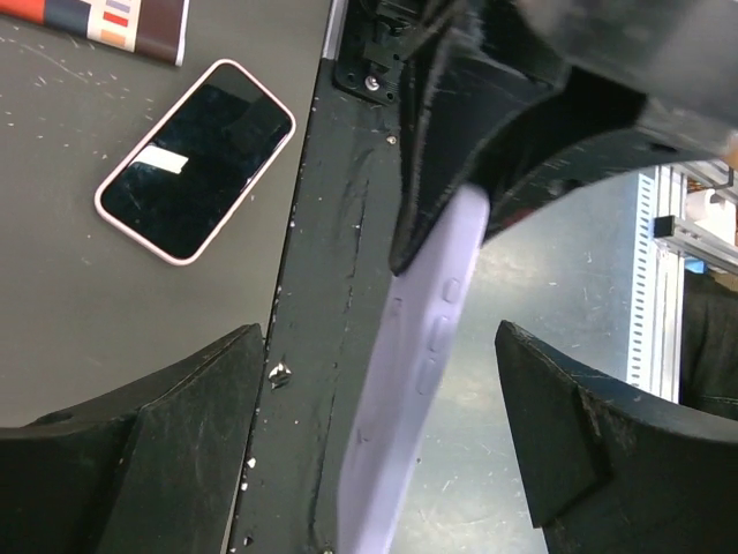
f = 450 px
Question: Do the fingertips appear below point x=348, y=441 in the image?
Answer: No

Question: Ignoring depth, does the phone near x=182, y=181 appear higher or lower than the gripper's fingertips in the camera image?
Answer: Higher

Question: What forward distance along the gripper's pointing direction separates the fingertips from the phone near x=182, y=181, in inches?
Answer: 6.8in

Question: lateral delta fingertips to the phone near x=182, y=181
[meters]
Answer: Left by 0.138m

